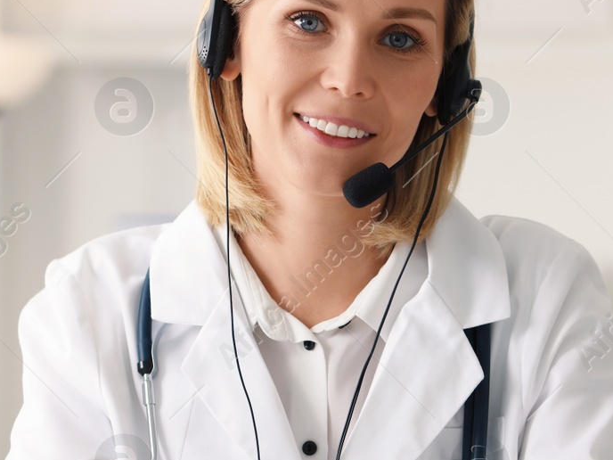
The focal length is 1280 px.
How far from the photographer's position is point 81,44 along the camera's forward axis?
9.41 feet

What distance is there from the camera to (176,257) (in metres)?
1.62

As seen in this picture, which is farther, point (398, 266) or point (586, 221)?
point (586, 221)

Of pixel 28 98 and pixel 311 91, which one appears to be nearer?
pixel 311 91

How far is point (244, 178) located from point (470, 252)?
0.31 meters

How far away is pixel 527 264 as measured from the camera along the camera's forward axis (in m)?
1.60

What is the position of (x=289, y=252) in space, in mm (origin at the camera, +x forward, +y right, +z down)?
(1653, -22, 30)

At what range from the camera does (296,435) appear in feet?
5.02

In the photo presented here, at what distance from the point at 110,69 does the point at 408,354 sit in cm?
162

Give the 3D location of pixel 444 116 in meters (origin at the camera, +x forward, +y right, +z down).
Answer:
(1.69, 0.18, -0.15)

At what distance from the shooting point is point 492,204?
117 inches

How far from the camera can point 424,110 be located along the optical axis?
1636 mm

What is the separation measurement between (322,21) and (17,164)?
1551mm

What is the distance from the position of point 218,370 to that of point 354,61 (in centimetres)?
40

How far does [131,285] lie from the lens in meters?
1.61

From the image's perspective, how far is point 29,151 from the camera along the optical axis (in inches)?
116

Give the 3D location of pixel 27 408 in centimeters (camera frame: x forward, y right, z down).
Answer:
(154, -34, 22)

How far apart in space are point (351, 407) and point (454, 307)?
18 cm

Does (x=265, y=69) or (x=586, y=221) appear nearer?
(x=265, y=69)

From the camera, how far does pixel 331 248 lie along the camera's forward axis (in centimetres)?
165

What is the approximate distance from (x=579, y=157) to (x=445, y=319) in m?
1.50
